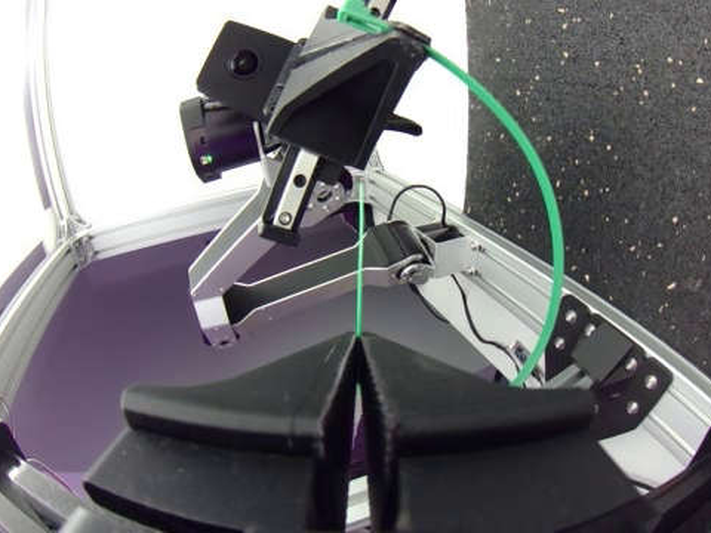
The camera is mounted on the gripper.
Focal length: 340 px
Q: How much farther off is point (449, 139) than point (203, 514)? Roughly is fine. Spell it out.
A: Forty-seven centimetres.
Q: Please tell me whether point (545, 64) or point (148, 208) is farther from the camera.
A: Point (148, 208).
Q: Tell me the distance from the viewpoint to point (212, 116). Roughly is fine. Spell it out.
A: Twenty centimetres.
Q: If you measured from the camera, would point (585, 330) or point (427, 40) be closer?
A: Point (427, 40).
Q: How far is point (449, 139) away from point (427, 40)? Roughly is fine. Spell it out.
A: Forty-six centimetres.
